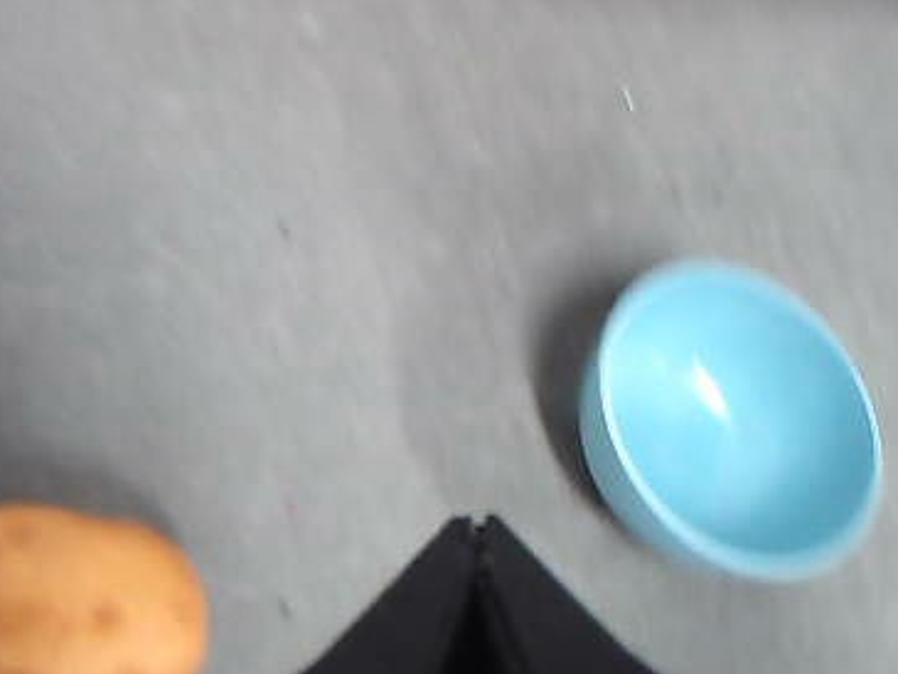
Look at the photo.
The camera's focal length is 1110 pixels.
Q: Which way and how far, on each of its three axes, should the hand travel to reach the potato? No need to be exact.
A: 116 millimetres left / 98 millimetres down / 137 millimetres forward
